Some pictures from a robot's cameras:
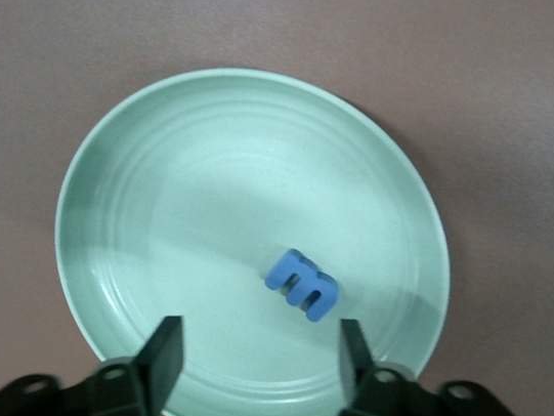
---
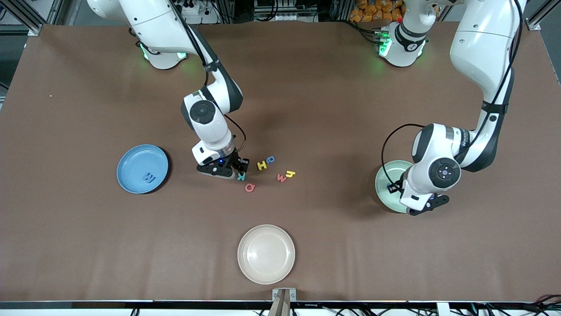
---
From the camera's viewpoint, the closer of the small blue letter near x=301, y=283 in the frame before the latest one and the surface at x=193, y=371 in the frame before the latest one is the small blue letter near x=301, y=283 in the frame before the latest one.
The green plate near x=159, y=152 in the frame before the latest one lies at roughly 21 centimetres from the camera.
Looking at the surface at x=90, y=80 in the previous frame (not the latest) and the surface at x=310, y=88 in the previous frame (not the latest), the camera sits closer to the surface at x=310, y=88 in the previous frame (not the latest).
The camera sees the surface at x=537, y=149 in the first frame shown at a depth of 18 centimetres.
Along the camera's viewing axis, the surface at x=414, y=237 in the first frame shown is 18 centimetres out.
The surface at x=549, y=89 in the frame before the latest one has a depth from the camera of 17 centimetres.
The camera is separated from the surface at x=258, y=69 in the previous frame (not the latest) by 19 centimetres.
